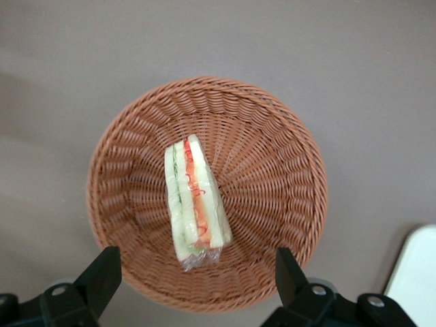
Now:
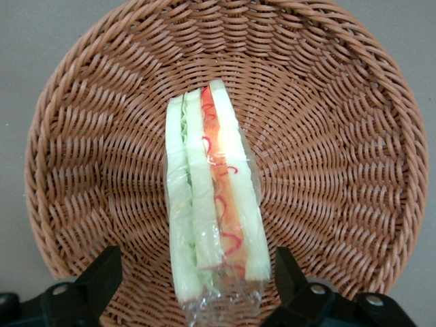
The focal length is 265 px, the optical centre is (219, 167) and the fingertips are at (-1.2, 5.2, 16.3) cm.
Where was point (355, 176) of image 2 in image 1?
[291, 180]
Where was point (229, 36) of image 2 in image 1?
[197, 105]
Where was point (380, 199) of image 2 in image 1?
[304, 195]
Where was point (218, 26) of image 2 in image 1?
[189, 102]
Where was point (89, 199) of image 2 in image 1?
[123, 198]
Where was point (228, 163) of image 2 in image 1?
[200, 188]
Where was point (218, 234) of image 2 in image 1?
[195, 227]
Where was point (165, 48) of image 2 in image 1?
[159, 118]
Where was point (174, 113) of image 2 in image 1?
[168, 158]
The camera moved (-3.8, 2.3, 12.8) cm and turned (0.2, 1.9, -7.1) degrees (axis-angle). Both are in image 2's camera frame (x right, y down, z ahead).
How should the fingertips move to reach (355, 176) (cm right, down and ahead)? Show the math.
Match in image 1: (291, 180)
Lens distortion: small
With the camera's turn undone = (291, 180) rotated by (-0.2, -1.9, 7.1) degrees = (279, 189)
Shift in x = 279 - 355 = -76 px
Pixels from centre = 279 - 219 = 60 px
Depth = (focal length * move right - pixels from centre * move ahead) / shift = (265 * (-3.8) - 60 * 12.8) / (-76) = (-1007 - 768) / (-76) = -1775 / (-76) = 23.4 cm
Right of the camera = (x - centre x) * depth / focal length = (355 - 219) * 23.4 / 265 = 12.0 cm
Down from the camera = (y - centre y) * depth / focal length = (176 - 167) * 23.4 / 265 = 0.8 cm
From the fingertips = (right, down, depth) - fingertips = (12.0, 0.8, 23.4) - (-1.2, 5.2, 16.3) = (13.2, -4.4, 7.1) cm
Would closing now pinch that exact spot? no
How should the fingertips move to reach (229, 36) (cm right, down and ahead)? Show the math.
Match in image 1: (197, 105)
Lens distortion: small
With the camera's turn undone = (197, 105) rotated by (-0.2, -1.9, 7.1) degrees = (196, 103)
Shift in y = 103 - 36 = 67 px
Pixels from centre = 103 - 167 = -64 px
Depth = (focal length * move down - pixels from centre * move ahead) / shift = (265 * 2.3 - (-64) * 12.8) / 67 = (609.5 - (-819.2)) / 67 = 1428.7 / 67 = 21.3 cm
Right of the camera = (x - centre x) * depth / focal length = (229 - 219) * 21.3 / 265 = 0.8 cm
Down from the camera = (y - centre y) * depth / focal length = (36 - 167) * 21.3 / 265 = -10.5 cm
From the fingertips = (right, down, depth) - fingertips = (0.8, -10.5, 21.3) - (-1.2, 5.2, 16.3) = (2.0, -15.7, 5.0) cm
Would closing now pinch that exact spot? no
